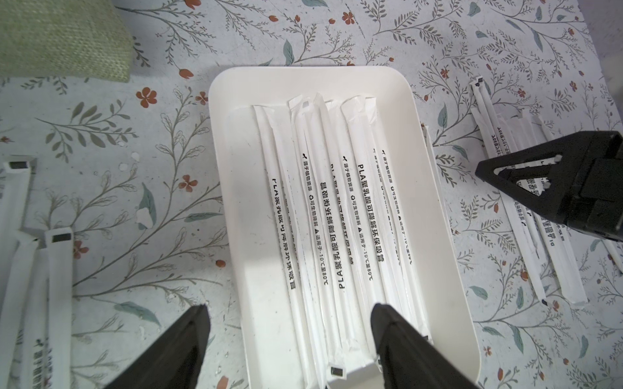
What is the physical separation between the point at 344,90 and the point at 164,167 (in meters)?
0.180

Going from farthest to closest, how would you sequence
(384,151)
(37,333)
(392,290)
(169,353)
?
(384,151)
(392,290)
(37,333)
(169,353)

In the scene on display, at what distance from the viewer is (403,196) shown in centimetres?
23.2

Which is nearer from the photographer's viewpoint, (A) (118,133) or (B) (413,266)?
(A) (118,133)

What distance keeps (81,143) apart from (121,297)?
0.114 metres

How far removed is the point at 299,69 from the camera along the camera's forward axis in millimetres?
194

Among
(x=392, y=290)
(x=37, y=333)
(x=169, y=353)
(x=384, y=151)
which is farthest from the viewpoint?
(x=384, y=151)

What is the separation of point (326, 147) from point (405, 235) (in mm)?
113

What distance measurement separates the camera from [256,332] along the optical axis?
16.6 cm

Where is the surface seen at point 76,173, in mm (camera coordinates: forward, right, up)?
(152, -177, 14)

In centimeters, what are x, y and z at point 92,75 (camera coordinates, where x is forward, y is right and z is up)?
(12.7, -13.6, 6.9)

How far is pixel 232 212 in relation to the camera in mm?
181

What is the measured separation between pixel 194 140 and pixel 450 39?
353 millimetres

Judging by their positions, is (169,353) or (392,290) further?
(392,290)

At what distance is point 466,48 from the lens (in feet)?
1.042

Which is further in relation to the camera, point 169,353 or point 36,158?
point 36,158

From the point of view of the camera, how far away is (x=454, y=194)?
26.3 centimetres

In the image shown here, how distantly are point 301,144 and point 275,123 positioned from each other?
3.0 centimetres

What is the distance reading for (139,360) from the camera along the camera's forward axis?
0.202 feet

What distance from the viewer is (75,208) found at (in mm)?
149

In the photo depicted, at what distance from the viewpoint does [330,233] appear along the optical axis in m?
0.198

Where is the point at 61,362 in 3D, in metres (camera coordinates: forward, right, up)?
(0.133, -0.165, -0.104)

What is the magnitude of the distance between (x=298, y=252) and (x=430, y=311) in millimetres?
143
